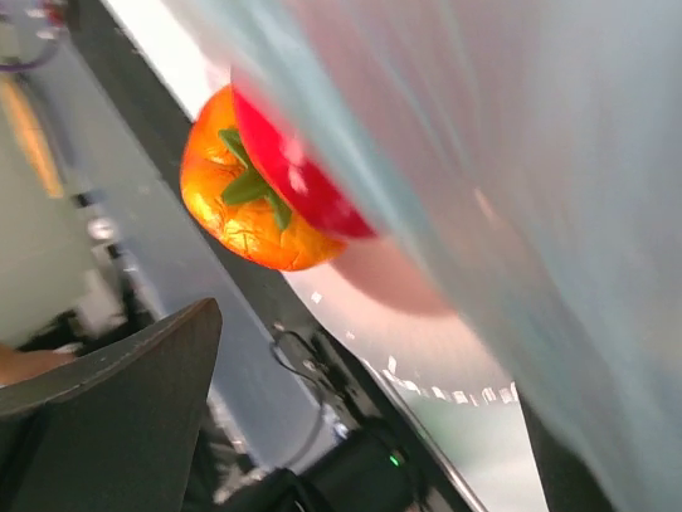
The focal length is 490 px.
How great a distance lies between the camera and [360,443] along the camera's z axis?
1.032ft

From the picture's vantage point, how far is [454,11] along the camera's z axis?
0.495ft

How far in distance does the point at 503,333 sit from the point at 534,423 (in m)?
0.049

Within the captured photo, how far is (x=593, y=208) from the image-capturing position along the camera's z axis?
5.72 inches

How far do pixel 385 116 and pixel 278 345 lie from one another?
0.284 m

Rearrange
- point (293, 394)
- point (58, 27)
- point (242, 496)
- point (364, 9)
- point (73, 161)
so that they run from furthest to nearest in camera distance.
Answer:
1. point (73, 161)
2. point (58, 27)
3. point (293, 394)
4. point (242, 496)
5. point (364, 9)

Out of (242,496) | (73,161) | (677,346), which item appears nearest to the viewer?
(677,346)

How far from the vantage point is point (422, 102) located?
0.177 meters

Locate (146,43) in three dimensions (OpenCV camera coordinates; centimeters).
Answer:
(-15.4, -16.9, 39.4)

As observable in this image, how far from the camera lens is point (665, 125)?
12.1 centimetres

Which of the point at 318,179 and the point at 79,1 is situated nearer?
the point at 318,179

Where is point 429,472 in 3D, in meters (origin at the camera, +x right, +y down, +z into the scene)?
(0.057, 0.138, 0.312)

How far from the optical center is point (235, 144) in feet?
0.580

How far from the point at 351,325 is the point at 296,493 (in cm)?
11.7

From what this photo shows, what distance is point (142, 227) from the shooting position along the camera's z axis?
0.668 m

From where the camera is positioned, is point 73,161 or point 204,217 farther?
point 73,161

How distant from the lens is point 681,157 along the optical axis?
0.121 meters

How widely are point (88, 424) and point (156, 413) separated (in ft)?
0.086

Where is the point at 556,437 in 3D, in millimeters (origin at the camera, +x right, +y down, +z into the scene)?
(49, 41, 109)

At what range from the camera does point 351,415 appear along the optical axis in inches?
13.58

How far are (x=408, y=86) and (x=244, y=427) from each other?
63.1 centimetres

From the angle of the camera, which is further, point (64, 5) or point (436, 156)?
point (64, 5)

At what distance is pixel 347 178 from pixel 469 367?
3.25 inches
